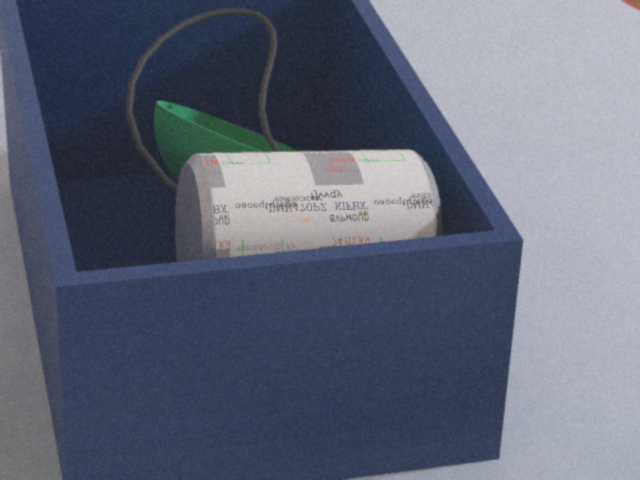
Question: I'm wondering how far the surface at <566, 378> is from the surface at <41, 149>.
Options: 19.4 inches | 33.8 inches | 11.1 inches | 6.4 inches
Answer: 11.1 inches

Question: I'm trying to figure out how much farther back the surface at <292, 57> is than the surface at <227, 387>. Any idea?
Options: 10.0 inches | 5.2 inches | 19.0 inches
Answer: 10.0 inches

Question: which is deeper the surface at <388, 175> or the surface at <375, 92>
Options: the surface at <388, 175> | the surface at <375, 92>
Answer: the surface at <375, 92>

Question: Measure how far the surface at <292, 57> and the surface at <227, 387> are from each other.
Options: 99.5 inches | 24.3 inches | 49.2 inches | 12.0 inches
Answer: 12.0 inches

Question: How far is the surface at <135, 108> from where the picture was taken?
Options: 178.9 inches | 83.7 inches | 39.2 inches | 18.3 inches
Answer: 39.2 inches

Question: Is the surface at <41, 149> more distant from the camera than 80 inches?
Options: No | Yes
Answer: No

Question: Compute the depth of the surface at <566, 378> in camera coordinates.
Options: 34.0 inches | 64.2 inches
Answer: 34.0 inches

